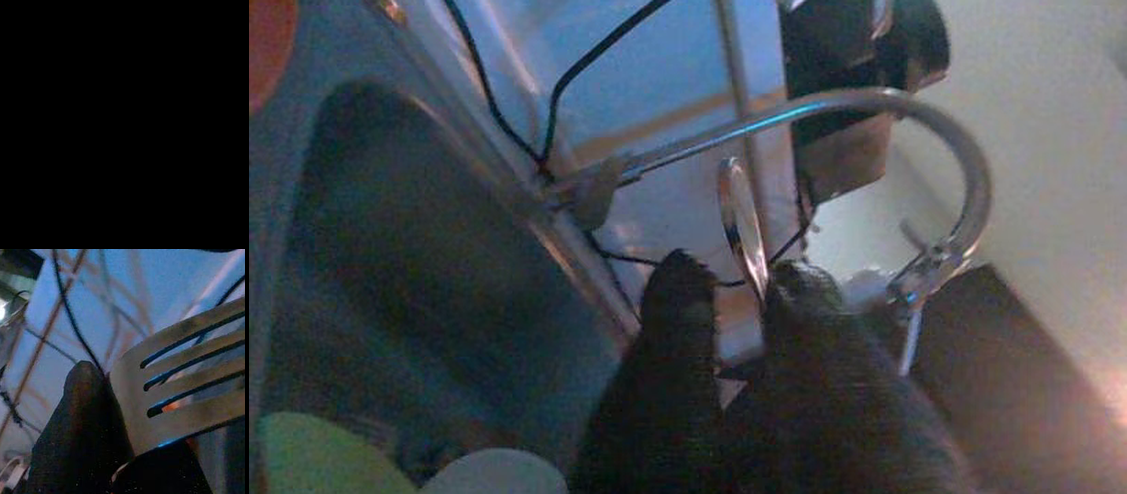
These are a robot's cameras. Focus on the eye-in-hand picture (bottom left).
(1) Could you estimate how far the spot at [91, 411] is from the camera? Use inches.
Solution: 2.6 inches.
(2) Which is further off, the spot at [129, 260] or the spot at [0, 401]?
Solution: The spot at [0, 401].
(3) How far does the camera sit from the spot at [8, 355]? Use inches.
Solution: 18.9 inches.
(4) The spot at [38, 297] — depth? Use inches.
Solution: 16.3 inches.
